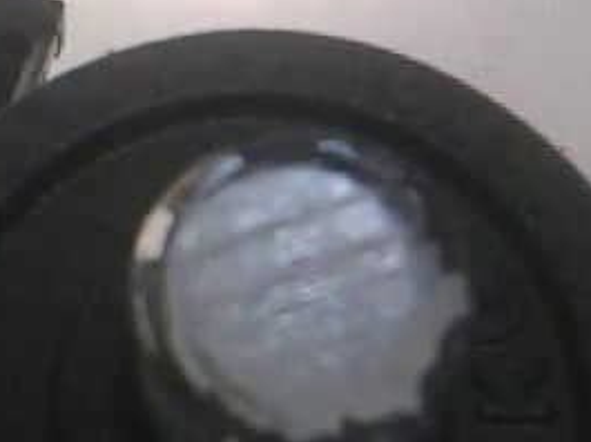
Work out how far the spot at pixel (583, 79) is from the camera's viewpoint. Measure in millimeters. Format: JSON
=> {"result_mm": 272}
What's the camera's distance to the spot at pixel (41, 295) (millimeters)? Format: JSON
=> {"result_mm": 99}
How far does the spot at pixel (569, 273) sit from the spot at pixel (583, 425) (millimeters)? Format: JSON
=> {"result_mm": 13}
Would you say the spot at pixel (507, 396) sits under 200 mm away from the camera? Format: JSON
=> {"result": true}
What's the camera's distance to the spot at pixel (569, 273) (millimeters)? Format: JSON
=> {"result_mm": 104}
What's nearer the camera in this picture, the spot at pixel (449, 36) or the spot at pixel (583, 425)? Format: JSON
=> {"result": "spot at pixel (583, 425)"}
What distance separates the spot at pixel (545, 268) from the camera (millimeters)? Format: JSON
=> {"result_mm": 104}
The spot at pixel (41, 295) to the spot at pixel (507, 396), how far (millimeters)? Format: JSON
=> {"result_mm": 42}
